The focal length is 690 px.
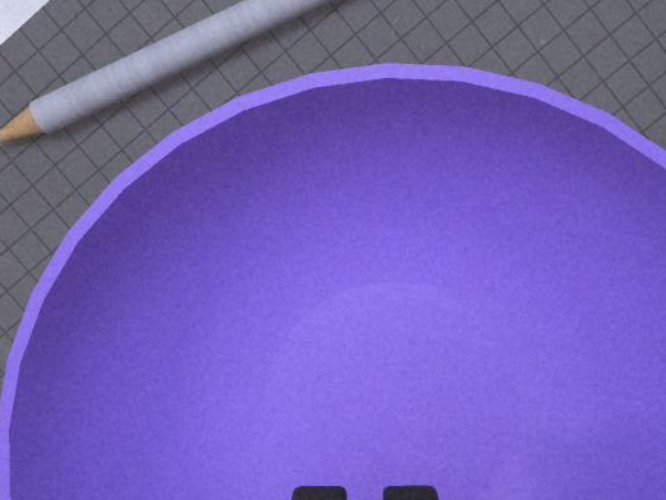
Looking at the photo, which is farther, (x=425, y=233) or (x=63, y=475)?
(x=425, y=233)

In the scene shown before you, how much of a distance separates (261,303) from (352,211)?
0.04m

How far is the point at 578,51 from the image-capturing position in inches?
7.60

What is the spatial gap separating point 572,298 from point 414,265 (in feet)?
0.14

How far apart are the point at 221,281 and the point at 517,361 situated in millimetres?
88

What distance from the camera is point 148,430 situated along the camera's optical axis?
0.628 ft

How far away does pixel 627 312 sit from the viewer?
0.591 ft

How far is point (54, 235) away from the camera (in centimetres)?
20.5

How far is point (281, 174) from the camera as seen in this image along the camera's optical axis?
17.5 cm

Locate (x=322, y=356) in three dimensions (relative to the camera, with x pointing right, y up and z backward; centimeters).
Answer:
(-0.3, -3.1, -20.2)

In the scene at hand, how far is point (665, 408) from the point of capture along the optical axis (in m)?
0.18

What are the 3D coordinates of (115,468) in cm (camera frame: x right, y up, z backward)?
(-5.8, -5.8, -18.4)

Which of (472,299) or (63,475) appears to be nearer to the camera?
(63,475)

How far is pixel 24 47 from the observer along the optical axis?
0.655 feet

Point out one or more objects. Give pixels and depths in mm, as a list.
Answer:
- pen [209,39]: 187 mm
- bowl [389,335]: 200 mm

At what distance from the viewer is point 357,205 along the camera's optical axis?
18.7cm

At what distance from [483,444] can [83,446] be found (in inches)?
4.39
